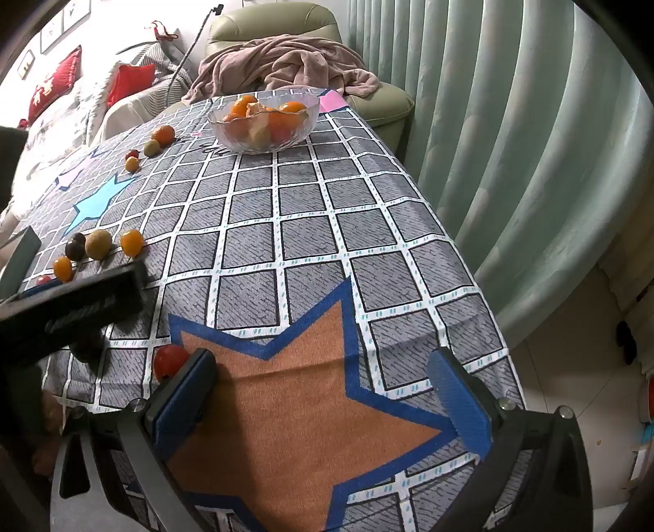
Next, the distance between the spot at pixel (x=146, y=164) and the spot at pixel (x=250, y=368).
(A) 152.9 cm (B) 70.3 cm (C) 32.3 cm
(C) 32.3 cm
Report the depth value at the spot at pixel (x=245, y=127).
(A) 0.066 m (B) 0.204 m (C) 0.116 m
(B) 0.204 m
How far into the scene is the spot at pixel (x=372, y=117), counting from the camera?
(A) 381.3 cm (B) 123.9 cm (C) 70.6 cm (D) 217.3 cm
(C) 70.6 cm
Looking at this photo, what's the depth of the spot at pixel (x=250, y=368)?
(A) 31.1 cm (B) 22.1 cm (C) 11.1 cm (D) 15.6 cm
(C) 11.1 cm
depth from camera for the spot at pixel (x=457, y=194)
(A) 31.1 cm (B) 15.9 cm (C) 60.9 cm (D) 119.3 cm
(C) 60.9 cm
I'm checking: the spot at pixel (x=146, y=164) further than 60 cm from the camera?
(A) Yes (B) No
(B) No
